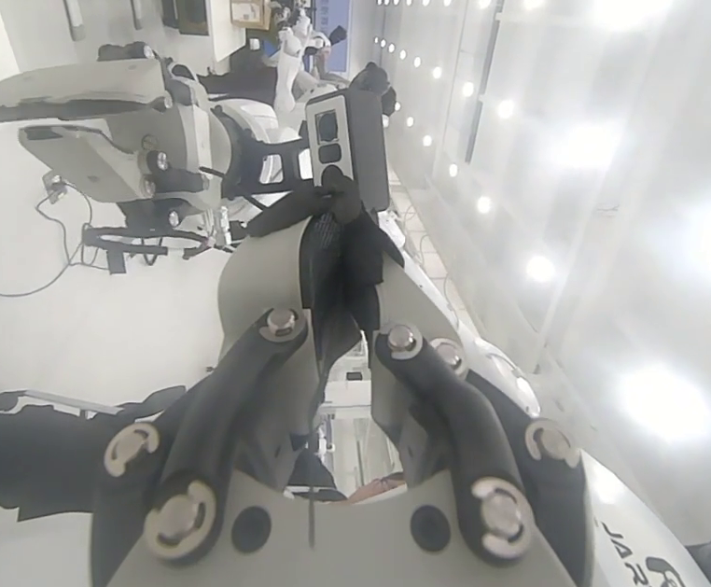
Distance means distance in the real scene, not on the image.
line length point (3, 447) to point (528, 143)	5.37 m
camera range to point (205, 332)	3.89 m
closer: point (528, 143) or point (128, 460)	Point (128, 460)
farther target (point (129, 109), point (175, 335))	Point (175, 335)
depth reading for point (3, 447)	0.81 m
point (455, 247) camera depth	6.24 m
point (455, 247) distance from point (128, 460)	6.40 m
